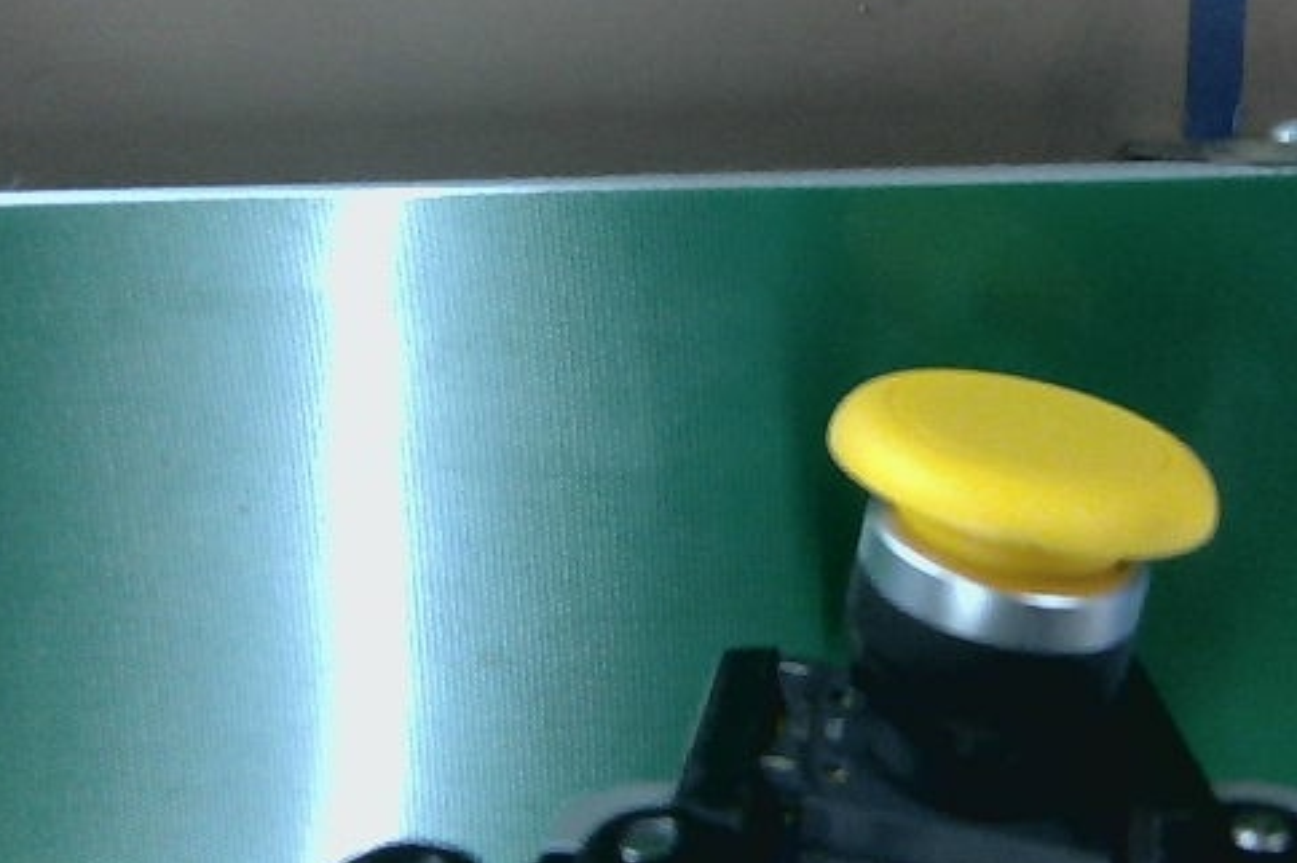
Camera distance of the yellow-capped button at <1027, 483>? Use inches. 5.1in from the camera.
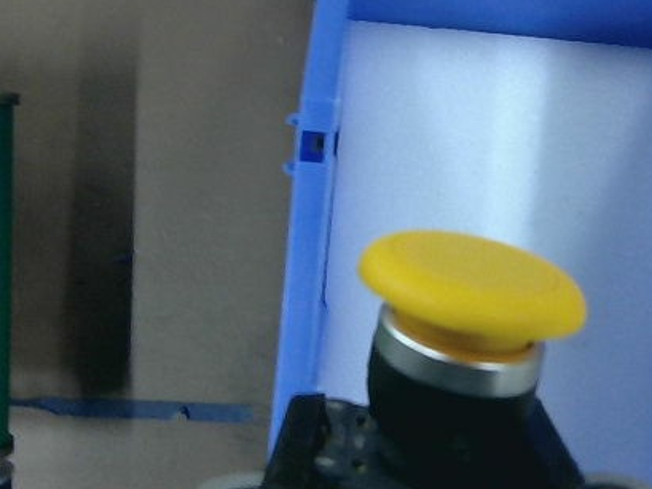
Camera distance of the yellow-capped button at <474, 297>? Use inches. 5.4in from the camera.
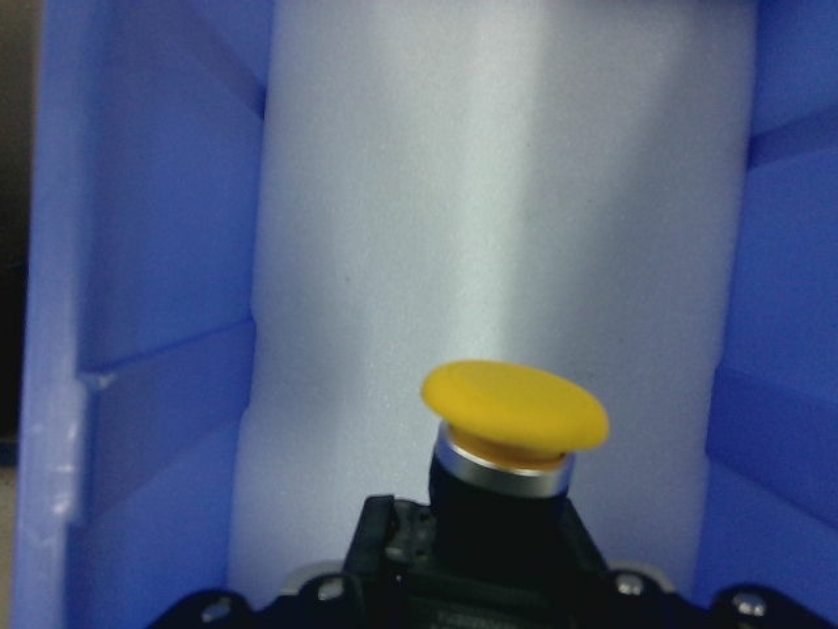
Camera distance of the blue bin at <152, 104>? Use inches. 5.2in from the camera.
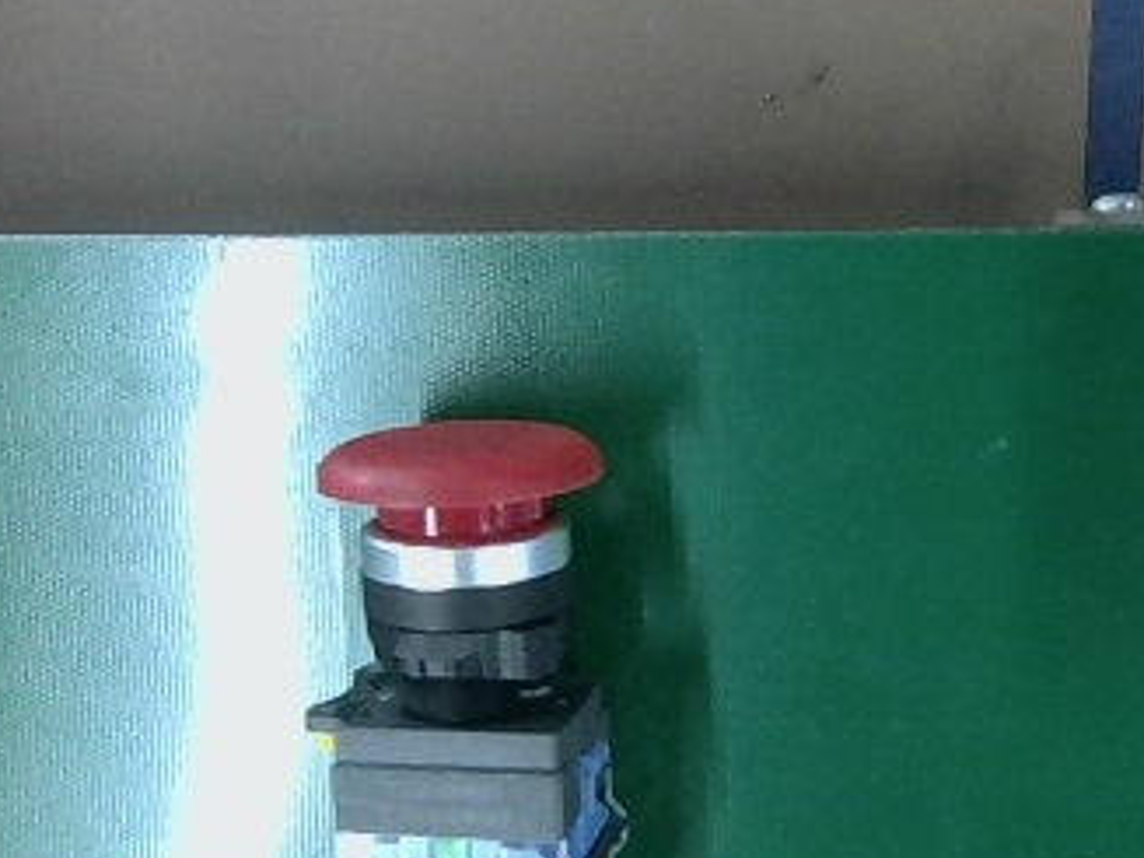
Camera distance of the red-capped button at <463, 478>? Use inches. 8.8in from the camera.
